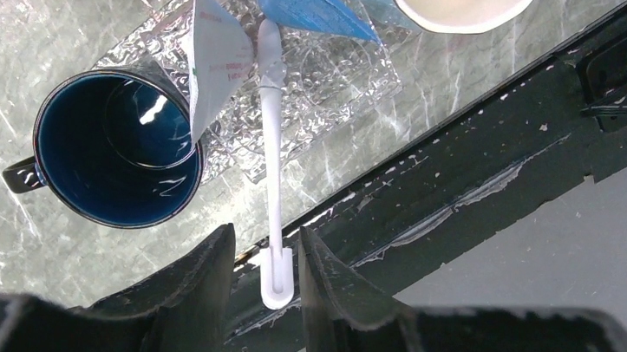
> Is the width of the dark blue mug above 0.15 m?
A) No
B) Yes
A) No
